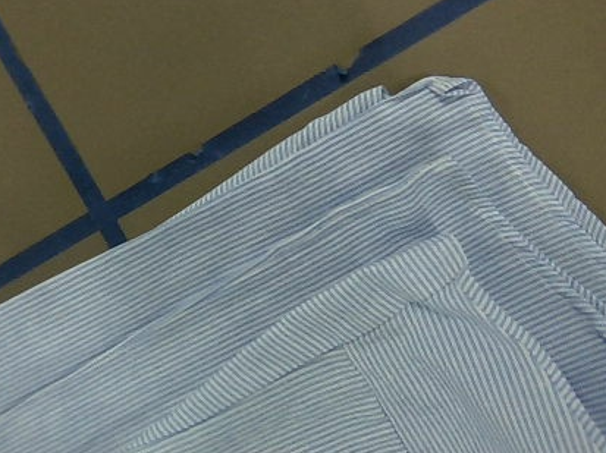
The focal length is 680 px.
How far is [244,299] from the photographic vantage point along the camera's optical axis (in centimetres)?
28.7

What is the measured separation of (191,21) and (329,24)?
0.057m

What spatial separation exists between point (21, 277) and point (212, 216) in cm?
9.6

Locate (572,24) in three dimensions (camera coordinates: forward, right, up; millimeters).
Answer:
(265, 103, 77)

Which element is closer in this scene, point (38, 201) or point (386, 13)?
point (386, 13)

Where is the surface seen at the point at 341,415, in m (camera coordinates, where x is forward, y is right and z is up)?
(0.285, 0.016, -0.079)

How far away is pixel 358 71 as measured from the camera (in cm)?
27.5

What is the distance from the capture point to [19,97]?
11.52 inches

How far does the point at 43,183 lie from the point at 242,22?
0.370 ft

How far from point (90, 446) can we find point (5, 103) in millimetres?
158

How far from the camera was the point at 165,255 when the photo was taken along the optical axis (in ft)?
0.949

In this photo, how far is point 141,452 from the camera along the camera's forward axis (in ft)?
0.983

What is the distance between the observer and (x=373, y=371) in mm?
282

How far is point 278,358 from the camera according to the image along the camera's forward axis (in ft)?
0.940

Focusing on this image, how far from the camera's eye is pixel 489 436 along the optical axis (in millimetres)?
278

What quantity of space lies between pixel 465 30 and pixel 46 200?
0.628ft

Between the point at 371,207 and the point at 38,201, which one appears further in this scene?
the point at 38,201

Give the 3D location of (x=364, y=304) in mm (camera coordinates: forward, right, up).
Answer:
(279, 25, -32)

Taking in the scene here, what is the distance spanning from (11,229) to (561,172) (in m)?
0.236

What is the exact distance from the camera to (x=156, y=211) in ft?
0.955
